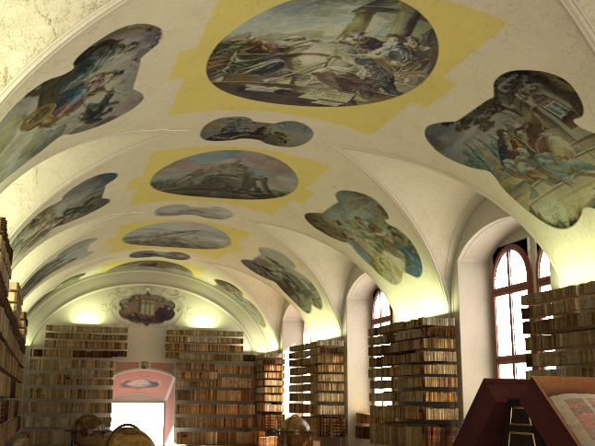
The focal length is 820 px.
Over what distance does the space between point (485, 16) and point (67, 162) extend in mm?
9284

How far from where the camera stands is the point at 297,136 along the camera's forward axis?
17.9m

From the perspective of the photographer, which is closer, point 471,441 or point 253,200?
point 471,441

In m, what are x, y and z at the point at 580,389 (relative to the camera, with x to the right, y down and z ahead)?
(2.07, 1.22, 6.08)

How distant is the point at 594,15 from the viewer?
11390 mm

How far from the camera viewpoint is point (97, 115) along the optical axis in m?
14.0

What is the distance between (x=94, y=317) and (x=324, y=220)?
15.8 meters

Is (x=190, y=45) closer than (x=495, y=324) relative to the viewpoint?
Yes

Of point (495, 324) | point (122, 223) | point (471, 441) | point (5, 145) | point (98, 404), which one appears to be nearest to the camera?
point (471, 441)

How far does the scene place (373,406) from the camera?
22.6 metres

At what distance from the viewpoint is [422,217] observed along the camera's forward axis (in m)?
19.9

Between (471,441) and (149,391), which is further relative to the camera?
(149,391)

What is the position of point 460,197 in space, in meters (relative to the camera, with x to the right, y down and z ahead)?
(3.83, -0.60, 19.51)

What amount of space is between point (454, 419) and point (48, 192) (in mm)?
10785

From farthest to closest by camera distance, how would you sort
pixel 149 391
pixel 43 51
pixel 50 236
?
pixel 149 391
pixel 50 236
pixel 43 51

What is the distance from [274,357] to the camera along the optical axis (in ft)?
114

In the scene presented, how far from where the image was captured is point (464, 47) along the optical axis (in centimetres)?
1296

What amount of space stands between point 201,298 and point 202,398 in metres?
4.48

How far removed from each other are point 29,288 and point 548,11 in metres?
21.1

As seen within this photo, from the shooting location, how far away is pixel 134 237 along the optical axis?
2832 centimetres

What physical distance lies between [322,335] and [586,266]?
15.3m

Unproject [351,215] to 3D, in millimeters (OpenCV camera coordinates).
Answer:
(1417, -207, 21687)

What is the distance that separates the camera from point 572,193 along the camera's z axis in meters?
14.9
